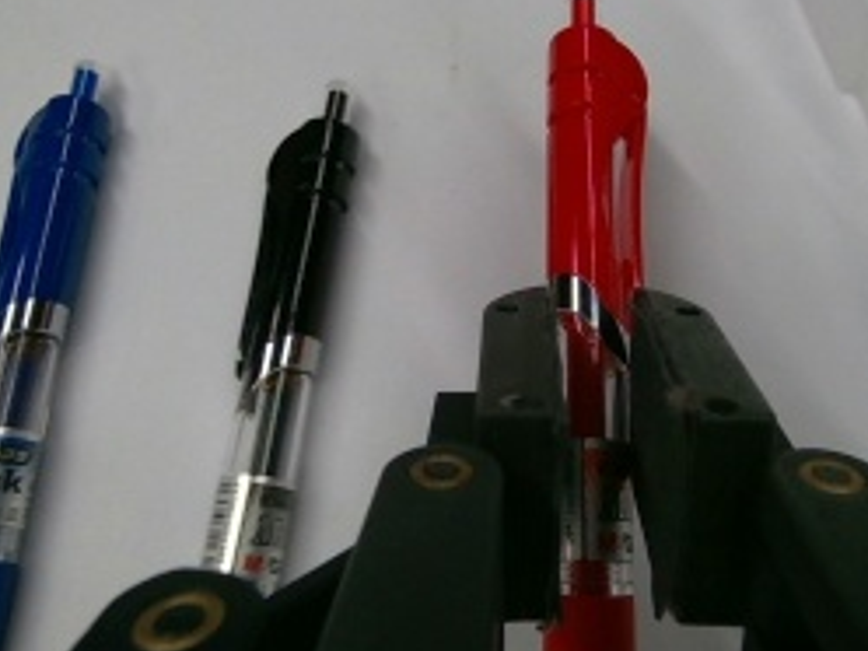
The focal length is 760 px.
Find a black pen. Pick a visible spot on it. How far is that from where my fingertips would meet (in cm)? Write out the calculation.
Where the fingertips would meet: pixel (573, 338), depth ≈ 11.2 cm
Black pen: pixel (295, 250), depth ≈ 13.5 cm
Ahead = object depth − fingertip depth = 13.5 − 11.2 = 2.3 cm
Right of the fingertips ≈ -4.7 cm
Down from the fingertips ≈ -1.4 cm
Total distance = √(ahead² + right² + down²) = √(2.3² + (-4.7)² + (-1.4)²) = 5.4 cm
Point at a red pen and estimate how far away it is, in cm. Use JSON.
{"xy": [589, 155], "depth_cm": 10.2}
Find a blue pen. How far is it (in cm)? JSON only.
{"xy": [33, 243], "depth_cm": 13.7}
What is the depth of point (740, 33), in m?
0.160
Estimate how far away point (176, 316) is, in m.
0.140
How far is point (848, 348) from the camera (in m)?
0.133
